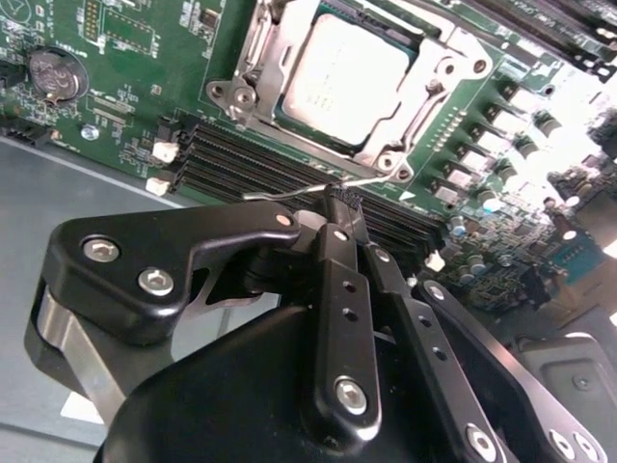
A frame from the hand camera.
From where the camera is, is the spot at pixel (423,282) the more distant one compared to the spot at pixel (450,220)? (Y/N)
Answer:
N
From where the camera is, is the spot at pixel (84,314) the more distant one compared to the spot at pixel (561,220)? (Y/N)
Answer:
N
From where the camera is, is the spot at pixel (565,249) the more distant one compared to the spot at pixel (547,424)? (Y/N)
Answer:
Y
